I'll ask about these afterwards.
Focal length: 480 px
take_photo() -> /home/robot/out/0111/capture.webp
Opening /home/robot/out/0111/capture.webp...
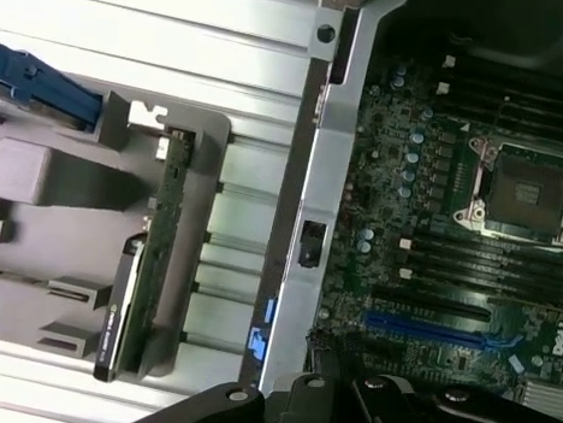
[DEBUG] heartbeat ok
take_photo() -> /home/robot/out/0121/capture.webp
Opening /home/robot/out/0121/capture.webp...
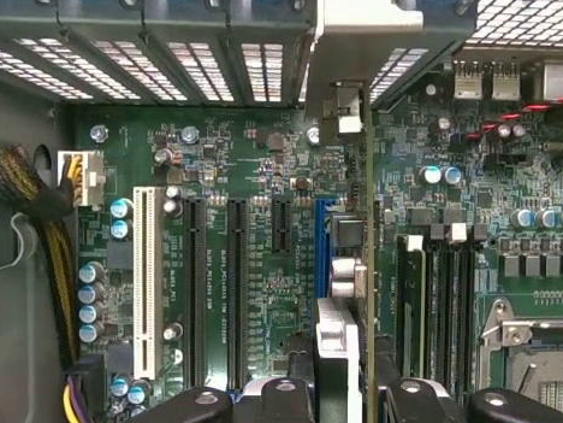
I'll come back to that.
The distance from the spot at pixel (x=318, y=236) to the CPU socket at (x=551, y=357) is 131mm.
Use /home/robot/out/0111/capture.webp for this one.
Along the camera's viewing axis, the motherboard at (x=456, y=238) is 344mm out.
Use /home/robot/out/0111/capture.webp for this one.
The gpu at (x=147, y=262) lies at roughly 298mm from the camera.
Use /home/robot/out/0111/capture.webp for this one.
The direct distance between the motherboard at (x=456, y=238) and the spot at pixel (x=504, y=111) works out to 103mm.
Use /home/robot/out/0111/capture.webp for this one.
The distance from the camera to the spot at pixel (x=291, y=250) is 203mm.
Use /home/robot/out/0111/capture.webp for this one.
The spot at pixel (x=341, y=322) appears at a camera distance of 350mm.
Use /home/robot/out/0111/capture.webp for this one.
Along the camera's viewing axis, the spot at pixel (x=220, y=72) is 377mm out.
